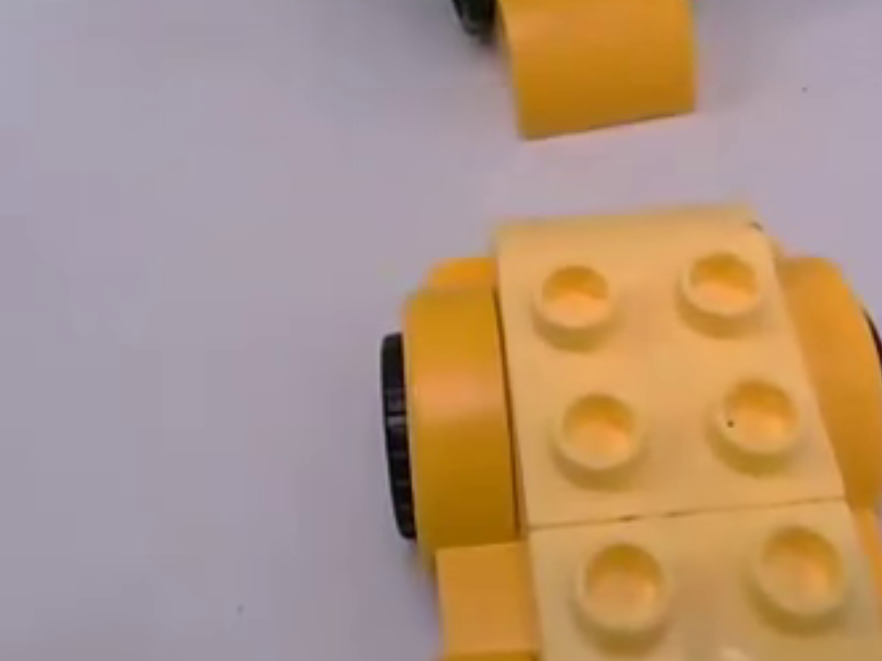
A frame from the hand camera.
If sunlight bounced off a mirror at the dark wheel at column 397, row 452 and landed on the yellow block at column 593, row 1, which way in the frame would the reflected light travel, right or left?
right
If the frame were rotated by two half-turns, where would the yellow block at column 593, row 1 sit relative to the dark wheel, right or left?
right
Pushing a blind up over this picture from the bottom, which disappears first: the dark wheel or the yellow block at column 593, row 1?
the dark wheel
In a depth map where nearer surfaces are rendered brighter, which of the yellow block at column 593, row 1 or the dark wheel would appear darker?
the yellow block
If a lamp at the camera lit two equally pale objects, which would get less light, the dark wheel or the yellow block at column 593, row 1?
the yellow block
